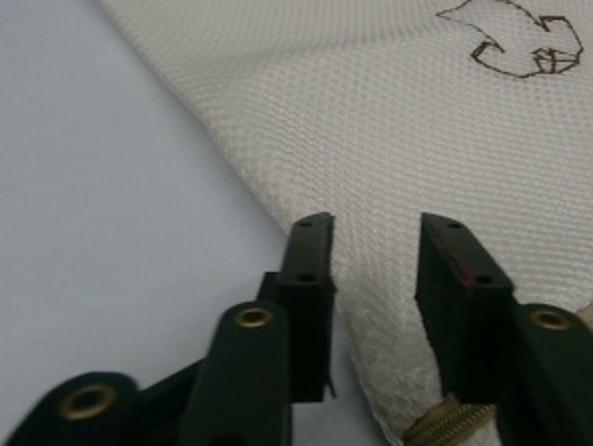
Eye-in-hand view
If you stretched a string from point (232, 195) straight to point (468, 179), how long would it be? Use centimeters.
8.5cm
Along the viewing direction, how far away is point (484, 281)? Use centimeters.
7.4cm
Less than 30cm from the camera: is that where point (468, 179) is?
yes
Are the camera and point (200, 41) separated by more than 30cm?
no
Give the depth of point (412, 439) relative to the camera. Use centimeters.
8.8cm
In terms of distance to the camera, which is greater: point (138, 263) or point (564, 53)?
point (564, 53)
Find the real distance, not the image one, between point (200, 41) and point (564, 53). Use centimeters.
17.0cm
